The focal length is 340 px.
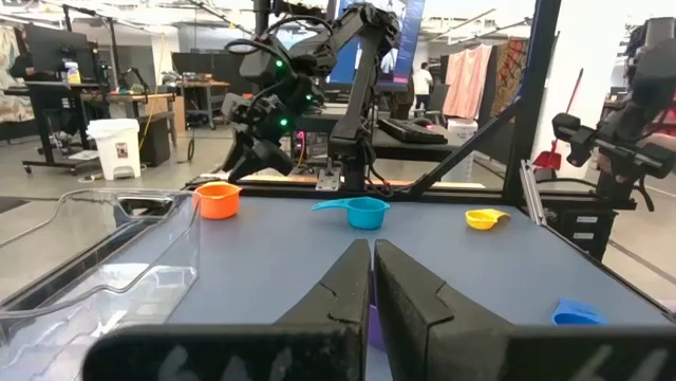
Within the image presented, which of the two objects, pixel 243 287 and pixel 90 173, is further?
pixel 90 173

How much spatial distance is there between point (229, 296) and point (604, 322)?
0.407m

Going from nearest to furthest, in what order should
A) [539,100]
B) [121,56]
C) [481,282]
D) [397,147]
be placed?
[481,282], [539,100], [397,147], [121,56]

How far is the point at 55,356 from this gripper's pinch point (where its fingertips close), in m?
0.352

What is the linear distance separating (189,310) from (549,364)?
39.6 cm

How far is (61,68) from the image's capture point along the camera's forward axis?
3749mm

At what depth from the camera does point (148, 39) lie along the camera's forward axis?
194.51 inches

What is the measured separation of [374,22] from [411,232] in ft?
1.399

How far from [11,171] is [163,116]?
5.733 feet

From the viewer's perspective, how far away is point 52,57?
3646 mm

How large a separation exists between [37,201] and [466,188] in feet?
12.330

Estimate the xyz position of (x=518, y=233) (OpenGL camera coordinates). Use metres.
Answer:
(0.320, -0.071, -0.615)

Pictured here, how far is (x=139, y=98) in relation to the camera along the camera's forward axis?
4.423 metres

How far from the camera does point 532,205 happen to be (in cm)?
70.0

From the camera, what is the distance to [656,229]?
2976 millimetres

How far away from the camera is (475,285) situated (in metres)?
0.448

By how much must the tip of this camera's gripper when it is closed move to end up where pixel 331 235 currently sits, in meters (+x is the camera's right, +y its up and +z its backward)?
(-0.027, -0.051, -0.472)

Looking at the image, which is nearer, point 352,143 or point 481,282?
point 481,282

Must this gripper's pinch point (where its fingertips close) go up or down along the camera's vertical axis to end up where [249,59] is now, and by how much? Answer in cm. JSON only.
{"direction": "up", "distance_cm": 22.0}

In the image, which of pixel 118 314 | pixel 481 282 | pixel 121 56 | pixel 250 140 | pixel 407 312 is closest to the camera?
pixel 407 312

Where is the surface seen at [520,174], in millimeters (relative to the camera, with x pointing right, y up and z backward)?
(394, 44, -749)

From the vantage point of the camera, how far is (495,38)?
4.309 metres

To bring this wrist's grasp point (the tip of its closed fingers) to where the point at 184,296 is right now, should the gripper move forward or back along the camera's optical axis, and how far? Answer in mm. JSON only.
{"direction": "forward", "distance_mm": 284}

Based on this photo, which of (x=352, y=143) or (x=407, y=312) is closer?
(x=407, y=312)

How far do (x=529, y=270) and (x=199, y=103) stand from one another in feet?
18.568

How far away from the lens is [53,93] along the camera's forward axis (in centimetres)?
389.6

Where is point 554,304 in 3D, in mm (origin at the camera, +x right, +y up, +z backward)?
(258, -133, -411)
